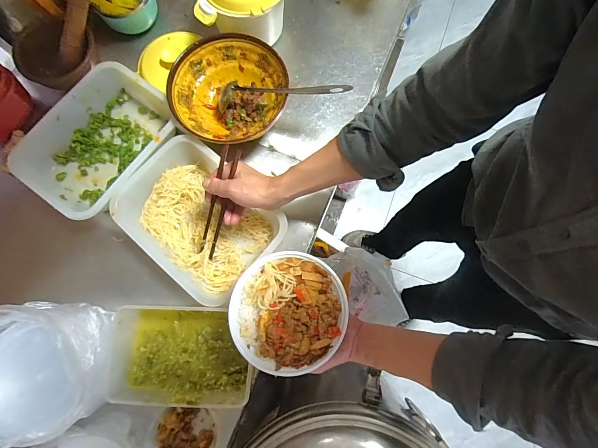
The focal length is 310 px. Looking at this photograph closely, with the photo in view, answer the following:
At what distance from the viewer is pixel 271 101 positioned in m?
0.618

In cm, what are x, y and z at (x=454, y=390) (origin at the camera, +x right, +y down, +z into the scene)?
(17.7, 19.0, 35.3)

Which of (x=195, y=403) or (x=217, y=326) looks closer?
(x=195, y=403)

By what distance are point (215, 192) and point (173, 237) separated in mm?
157

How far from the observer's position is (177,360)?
0.527 m

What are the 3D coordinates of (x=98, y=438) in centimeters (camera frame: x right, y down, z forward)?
(-31.7, 33.9, 49.3)

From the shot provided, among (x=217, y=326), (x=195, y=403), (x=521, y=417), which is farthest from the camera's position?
(x=217, y=326)

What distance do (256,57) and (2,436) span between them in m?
0.732

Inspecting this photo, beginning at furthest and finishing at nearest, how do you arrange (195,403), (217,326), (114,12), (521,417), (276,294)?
(114,12), (217,326), (195,403), (276,294), (521,417)

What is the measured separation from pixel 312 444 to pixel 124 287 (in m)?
0.429

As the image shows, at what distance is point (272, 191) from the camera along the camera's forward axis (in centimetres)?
46.4

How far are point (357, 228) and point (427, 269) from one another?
13.59 inches

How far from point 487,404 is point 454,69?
0.353 meters

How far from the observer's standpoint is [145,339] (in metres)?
0.559

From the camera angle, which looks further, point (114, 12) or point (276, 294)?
point (114, 12)

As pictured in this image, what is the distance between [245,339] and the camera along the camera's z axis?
0.443 meters

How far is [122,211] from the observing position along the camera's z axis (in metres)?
0.551

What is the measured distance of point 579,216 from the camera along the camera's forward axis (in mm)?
263

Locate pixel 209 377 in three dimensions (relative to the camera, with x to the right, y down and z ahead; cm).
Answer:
(-15.5, 26.6, 53.9)

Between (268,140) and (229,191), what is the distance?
0.222 meters

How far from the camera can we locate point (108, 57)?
0.692 metres

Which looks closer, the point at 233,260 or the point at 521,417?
the point at 521,417

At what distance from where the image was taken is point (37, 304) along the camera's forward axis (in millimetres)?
482
